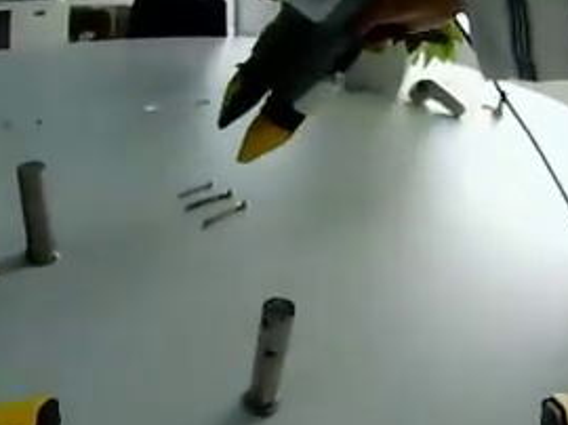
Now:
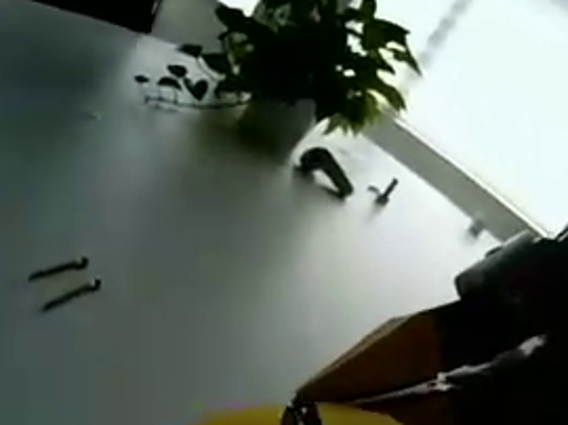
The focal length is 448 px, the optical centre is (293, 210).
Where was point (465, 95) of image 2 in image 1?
hidden
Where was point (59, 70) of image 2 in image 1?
[164, 78]
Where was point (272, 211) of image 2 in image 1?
[394, 138]
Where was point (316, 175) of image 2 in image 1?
[428, 105]
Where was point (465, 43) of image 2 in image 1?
out of view
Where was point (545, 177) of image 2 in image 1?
out of view
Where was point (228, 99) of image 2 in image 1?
hidden
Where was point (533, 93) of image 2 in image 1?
out of view
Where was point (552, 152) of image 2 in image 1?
out of view
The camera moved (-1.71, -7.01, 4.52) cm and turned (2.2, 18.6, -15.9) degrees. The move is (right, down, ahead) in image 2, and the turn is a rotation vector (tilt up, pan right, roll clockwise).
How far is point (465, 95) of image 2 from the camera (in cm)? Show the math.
Same point in image 1: hidden, so can't triangulate
Depth by eye ≈ 230.2 cm
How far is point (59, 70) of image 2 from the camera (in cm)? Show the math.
Same point in image 1: (164, 78)
Lens distortion: too large to triangulate
Depth by eye ≈ 57.8 cm
